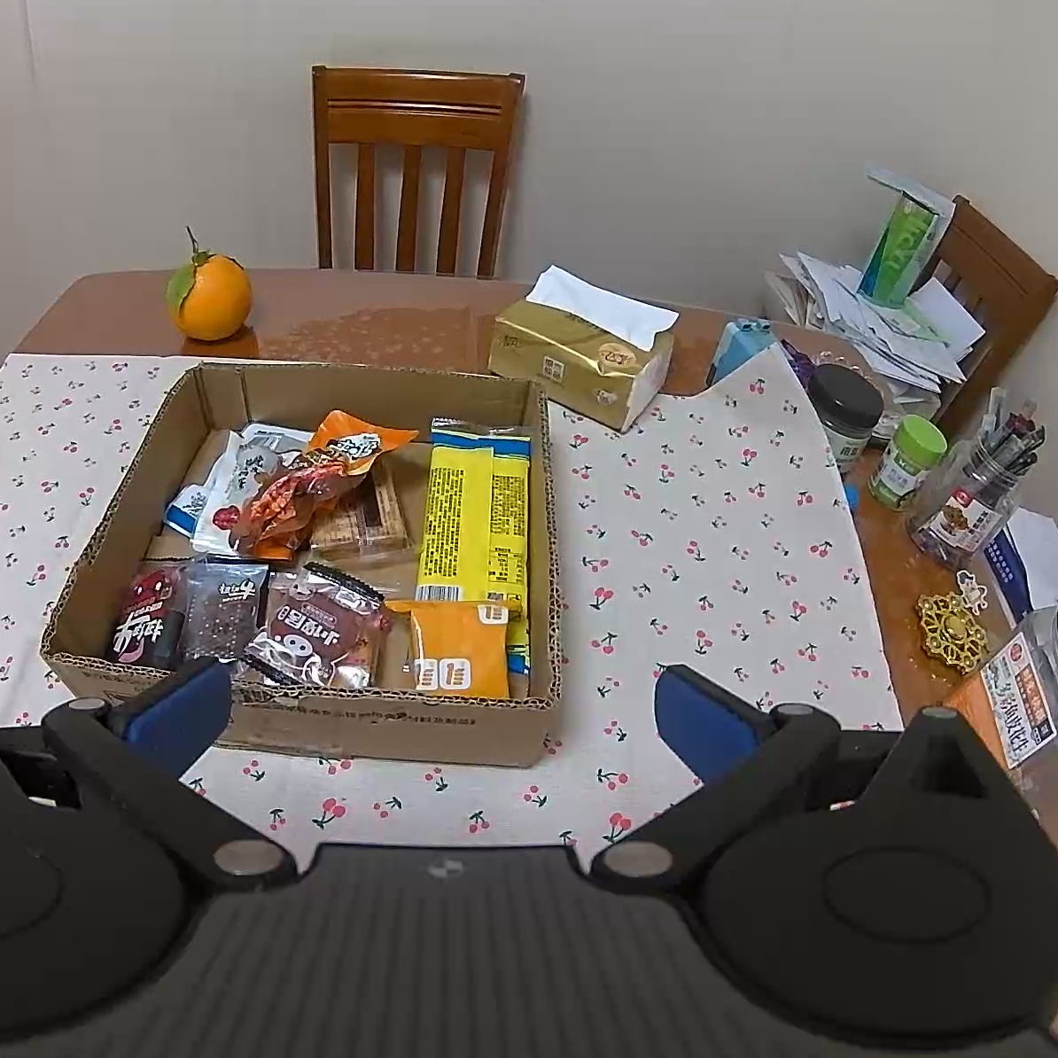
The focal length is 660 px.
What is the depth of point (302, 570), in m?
0.36
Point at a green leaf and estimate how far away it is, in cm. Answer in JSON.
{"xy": [180, 283], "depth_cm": 53.7}
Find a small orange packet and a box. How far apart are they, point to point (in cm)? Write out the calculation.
Small orange packet: at (346, 444), depth: about 42.3 cm
Box: at (583, 368), depth: about 50.3 cm
Offset across the image: about 18.6 cm
Depth offset = 50.3 - 42.3 = 8.0 cm
Total distance = sqrt(offset across the image^2 + depth offset^2) = sqrt(18.6^2 + 8.0^2) = 20.2 cm
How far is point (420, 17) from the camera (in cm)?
94.7
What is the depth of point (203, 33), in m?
0.95
